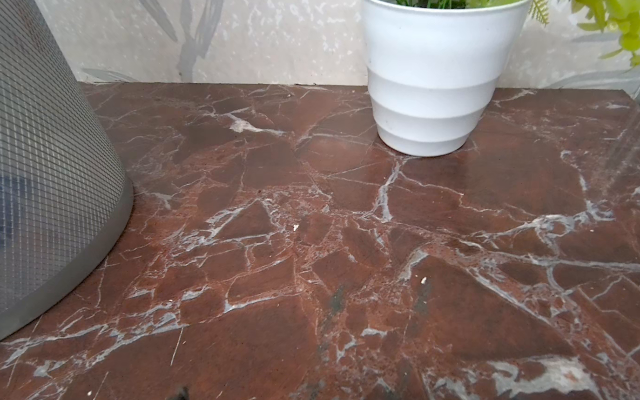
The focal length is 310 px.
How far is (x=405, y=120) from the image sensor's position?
27.0 cm

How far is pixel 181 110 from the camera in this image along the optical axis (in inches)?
15.66

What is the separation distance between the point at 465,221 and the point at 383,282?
84mm

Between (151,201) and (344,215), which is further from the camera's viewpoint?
(151,201)

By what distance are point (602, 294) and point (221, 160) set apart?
0.32 meters

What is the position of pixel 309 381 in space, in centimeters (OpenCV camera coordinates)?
(-0.5, 9.1, 16.0)

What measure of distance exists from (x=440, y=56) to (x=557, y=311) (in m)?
0.17

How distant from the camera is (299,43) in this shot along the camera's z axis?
42.4 cm

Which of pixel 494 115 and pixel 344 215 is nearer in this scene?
pixel 344 215

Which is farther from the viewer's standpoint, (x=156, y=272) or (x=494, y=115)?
(x=494, y=115)

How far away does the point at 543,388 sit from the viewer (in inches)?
5.72

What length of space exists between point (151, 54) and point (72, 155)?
0.30 meters

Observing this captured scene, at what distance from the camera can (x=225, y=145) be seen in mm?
335

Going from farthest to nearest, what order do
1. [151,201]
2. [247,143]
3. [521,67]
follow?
[521,67], [247,143], [151,201]

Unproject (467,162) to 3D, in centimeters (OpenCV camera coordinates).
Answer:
(13.6, -3.2, 28.4)

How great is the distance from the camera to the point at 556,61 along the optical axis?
371 millimetres

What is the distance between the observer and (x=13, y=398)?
0.17 metres

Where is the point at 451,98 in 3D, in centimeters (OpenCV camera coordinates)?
(10.3, -7.3, 24.5)

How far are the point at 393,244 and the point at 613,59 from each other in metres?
0.36

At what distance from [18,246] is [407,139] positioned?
0.28 metres

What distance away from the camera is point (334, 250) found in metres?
0.22

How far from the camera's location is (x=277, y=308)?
7.63 inches

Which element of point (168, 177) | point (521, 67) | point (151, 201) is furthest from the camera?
point (521, 67)
